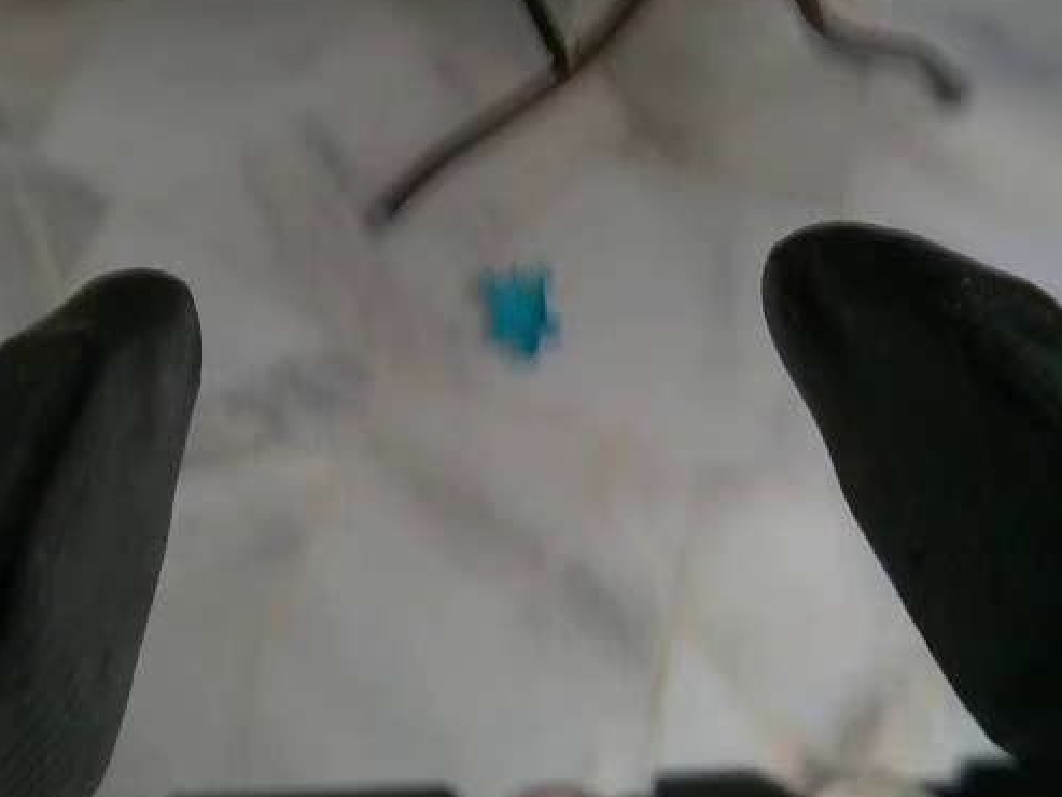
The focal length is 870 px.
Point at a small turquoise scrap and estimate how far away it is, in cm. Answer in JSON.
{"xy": [522, 324], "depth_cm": 79.8}
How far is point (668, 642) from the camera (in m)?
0.685
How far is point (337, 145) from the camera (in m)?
0.913
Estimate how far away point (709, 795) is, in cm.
6.3
